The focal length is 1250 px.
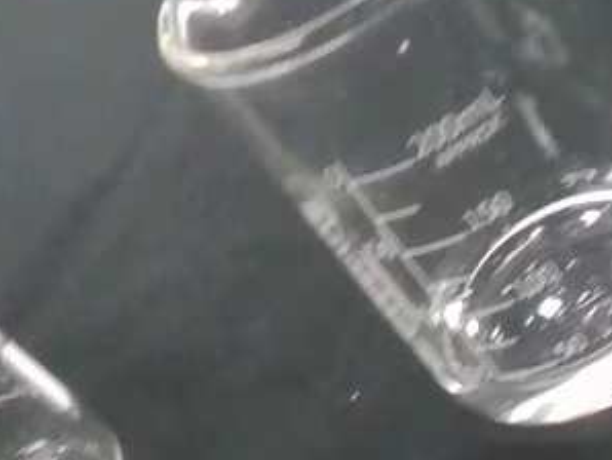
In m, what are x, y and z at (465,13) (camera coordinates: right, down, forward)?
(0.024, -0.032, 0.190)

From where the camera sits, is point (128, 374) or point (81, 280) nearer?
point (128, 374)

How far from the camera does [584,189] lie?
8.60 inches

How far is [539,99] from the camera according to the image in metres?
0.205

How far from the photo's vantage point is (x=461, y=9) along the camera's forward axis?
0.622 ft

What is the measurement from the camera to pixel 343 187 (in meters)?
0.215

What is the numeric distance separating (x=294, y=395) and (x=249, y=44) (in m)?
0.094

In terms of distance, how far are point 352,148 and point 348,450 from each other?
3.42 inches

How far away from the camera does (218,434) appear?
0.300 m

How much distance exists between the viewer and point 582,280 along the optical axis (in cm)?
22.6

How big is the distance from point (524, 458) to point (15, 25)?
44.0 centimetres

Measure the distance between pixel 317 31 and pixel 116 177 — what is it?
255 mm

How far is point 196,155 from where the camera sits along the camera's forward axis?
41.4 cm

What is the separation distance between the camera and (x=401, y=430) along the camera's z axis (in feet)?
0.865

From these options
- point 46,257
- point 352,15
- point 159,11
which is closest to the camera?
point 352,15

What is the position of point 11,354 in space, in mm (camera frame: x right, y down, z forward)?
(-67, 29, 295)

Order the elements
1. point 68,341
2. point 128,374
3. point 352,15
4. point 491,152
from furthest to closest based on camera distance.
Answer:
point 68,341 → point 128,374 → point 491,152 → point 352,15

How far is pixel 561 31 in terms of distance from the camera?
0.207 metres

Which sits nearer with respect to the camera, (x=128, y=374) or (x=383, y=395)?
(x=383, y=395)

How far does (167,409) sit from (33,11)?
1.126ft

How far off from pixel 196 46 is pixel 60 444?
11.9 centimetres

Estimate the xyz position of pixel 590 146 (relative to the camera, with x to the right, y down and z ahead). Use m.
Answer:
(0.049, -0.015, 0.216)

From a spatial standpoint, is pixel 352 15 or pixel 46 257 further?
pixel 46 257
